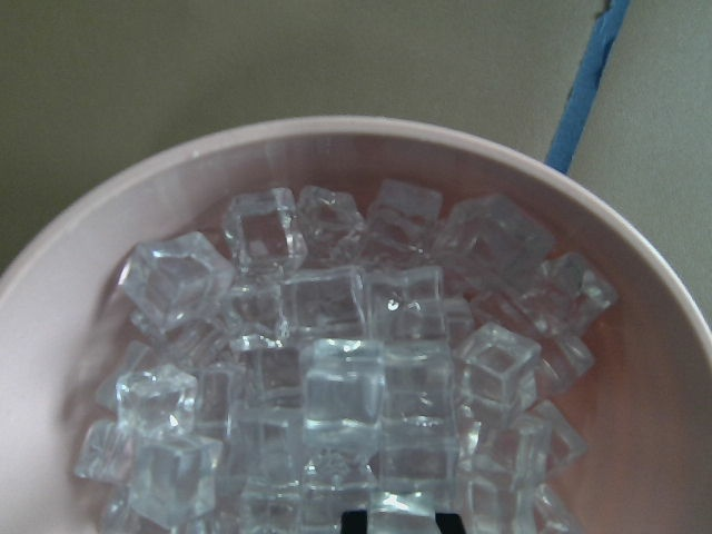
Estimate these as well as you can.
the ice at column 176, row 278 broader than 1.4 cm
Yes
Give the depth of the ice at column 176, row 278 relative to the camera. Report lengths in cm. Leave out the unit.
15.3
